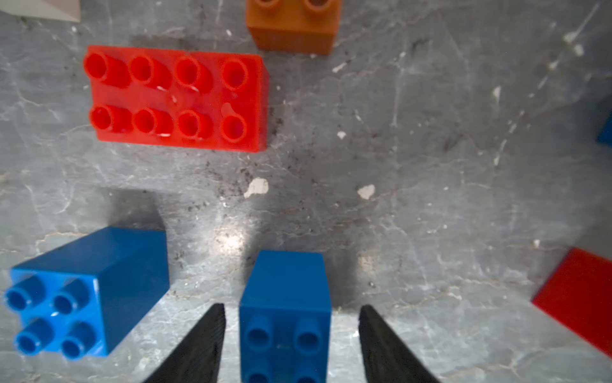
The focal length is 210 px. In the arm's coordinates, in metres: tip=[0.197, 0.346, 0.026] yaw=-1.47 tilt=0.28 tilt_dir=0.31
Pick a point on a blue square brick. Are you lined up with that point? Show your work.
Blue square brick: at (284, 298)
Spot straight below the gripper: (296, 314)
Error right in the picture ≈ -0.003 m
Error up in the picture ≈ 0.018 m
Picture right, in the arm's axes = (cos(yaw), sin(yaw)) = (cos(-1.47), sin(-1.47)) = (0.101, -0.995)
Picture up, in the arm's axes = (-sin(yaw), cos(yaw)) = (0.995, 0.101)
Move = error right × picture right + error up × picture up = -0.003 × (0.101, -0.995) + 0.018 × (0.995, 0.101) = (0.018, 0.005) m
Target = tip + move = (0.197, 0.346) + (0.018, 0.005) = (0.215, 0.351) m
Distance to move = √(0.018² + 0.005²) = 0.019 m
Lined up (within 0.02 m)? 0.019 < 0.02, so yes
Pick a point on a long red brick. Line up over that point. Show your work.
Long red brick: at (175, 99)
Spot straight below the gripper: (296, 314)
Error right in the picture ≈ -0.047 m
Error up in the picture ≈ 0.084 m
Picture right, in the arm's axes = (cos(yaw), sin(yaw)) = (cos(-1.47), sin(-1.47)) = (0.101, -0.995)
Picture up, in the arm's axes = (-sin(yaw), cos(yaw)) = (0.995, 0.101)
Move = error right × picture right + error up × picture up = -0.047 × (0.101, -0.995) + 0.084 × (0.995, 0.101) = (0.079, 0.055) m
Target = tip + move = (0.197, 0.346) + (0.079, 0.055) = (0.276, 0.401) m
Distance to move = √(0.079² + 0.055²) = 0.096 m
Lined up before the move (within 0.02 m)? 0.096 ≥ 0.02, so no
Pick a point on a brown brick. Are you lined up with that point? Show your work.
Brown brick: at (293, 26)
Spot straight below the gripper: (296, 314)
Error right in the picture ≈ -0.001 m
Error up in the picture ≈ 0.105 m
Picture right, in the arm's axes = (cos(yaw), sin(yaw)) = (cos(-1.47), sin(-1.47)) = (0.101, -0.995)
Picture up, in the arm's axes = (-sin(yaw), cos(yaw)) = (0.995, 0.101)
Move = error right × picture right + error up × picture up = -0.001 × (0.101, -0.995) + 0.105 × (0.995, 0.101) = (0.104, 0.012) m
Target = tip + move = (0.197, 0.346) + (0.104, 0.012) = (0.301, 0.358) m
Distance to move = √(0.104² + 0.012²) = 0.105 m
Lined up (within 0.02 m)? 0.105 ≥ 0.02, so no
